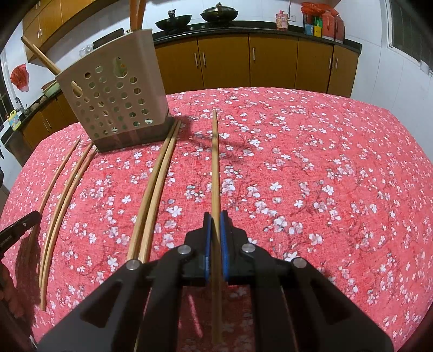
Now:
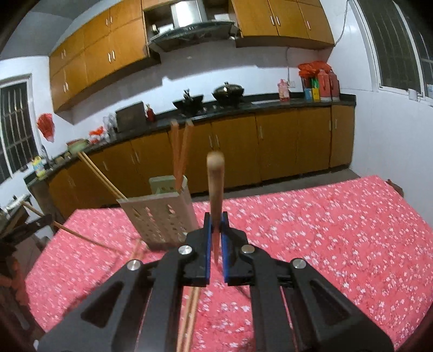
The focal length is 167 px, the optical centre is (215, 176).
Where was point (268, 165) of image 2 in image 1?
hidden
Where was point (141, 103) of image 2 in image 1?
[121, 29]
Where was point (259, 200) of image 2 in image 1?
[256, 91]
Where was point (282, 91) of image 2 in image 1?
[280, 22]
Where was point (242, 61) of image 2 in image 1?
out of view
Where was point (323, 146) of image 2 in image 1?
[320, 82]
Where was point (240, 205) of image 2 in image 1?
[230, 92]
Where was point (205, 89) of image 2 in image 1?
[194, 12]
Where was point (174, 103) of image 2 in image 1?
[158, 23]
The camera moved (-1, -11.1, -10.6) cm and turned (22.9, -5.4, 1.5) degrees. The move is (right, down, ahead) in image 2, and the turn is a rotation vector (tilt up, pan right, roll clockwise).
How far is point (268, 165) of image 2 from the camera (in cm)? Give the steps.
In image 1: hidden, so can't triangulate
Depth ≈ 148.8 cm
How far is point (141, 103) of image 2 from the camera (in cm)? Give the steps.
In image 1: (121, 29)
Lens distortion: too large to triangulate
Depth ≈ 169.6 cm
